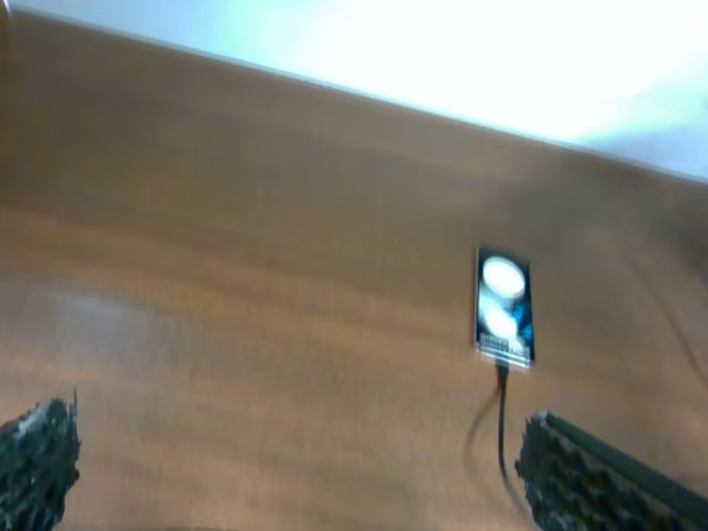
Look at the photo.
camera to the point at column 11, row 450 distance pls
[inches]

2.7 in

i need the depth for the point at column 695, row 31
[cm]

73.5 cm

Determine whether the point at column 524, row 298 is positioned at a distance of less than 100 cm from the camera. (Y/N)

Y

